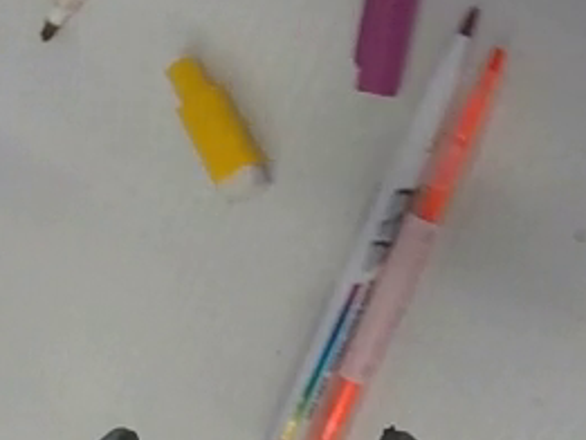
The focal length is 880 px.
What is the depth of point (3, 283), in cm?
28.2
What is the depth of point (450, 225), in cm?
23.1
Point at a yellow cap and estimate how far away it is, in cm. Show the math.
Position in the image: (223, 140)
Opposite edges: (179, 62), (247, 188)
Span in the image = sqrt((247 - 179)^2 + (188 - 62)^2) = 143 px
Real span: about 3.9 cm
Depth = focal length * real span / span in the image = 880 * 3.9 / 143 = 24.0 cm
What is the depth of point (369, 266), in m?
0.233
